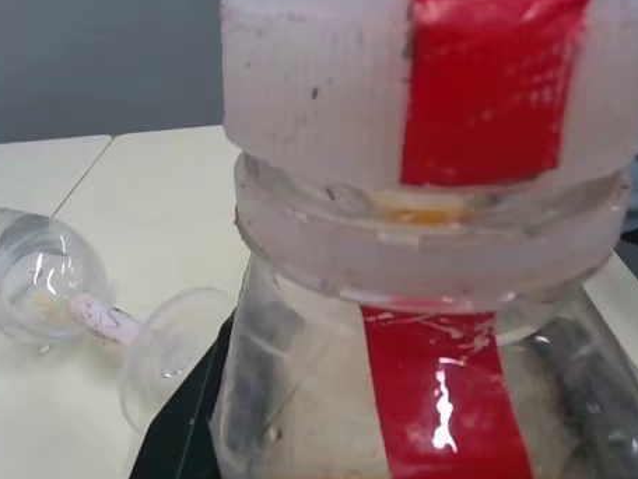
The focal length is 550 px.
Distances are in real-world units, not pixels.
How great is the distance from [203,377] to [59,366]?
0.256m

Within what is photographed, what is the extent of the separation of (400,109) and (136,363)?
0.223 metres

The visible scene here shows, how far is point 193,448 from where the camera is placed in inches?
2.51

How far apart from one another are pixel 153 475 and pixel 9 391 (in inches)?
10.40

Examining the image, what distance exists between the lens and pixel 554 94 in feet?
0.205

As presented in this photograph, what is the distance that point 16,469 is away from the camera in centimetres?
24.4

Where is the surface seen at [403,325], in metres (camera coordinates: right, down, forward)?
(0.010, 0.010, 0.063)

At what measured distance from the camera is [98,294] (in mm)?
304

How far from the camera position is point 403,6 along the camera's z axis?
2.39 inches

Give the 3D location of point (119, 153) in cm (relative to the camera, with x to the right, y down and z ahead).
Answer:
(-19.0, -8.2, 53.6)

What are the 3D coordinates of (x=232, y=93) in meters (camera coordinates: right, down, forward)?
(-0.011, -0.018, 0.071)

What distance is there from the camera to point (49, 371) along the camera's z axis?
0.950ft

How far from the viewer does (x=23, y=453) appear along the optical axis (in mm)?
251

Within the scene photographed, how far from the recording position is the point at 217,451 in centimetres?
6.3

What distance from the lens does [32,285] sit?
0.281 m

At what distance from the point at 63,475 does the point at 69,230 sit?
13.0 cm

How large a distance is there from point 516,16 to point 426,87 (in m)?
0.012
